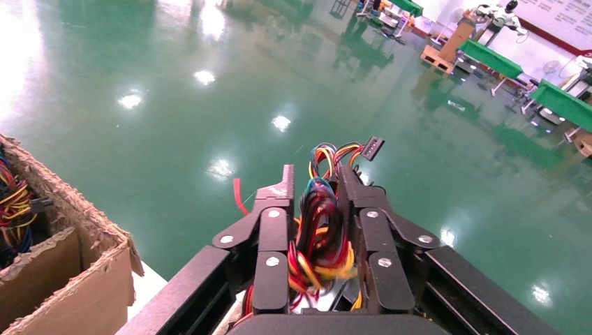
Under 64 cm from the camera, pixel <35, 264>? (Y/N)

Y

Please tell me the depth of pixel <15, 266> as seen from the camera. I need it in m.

0.284 m

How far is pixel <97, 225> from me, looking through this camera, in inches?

12.4 in

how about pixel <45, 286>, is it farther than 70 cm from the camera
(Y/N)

N

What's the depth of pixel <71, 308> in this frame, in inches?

10.8 in

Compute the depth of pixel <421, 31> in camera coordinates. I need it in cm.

408.9 cm

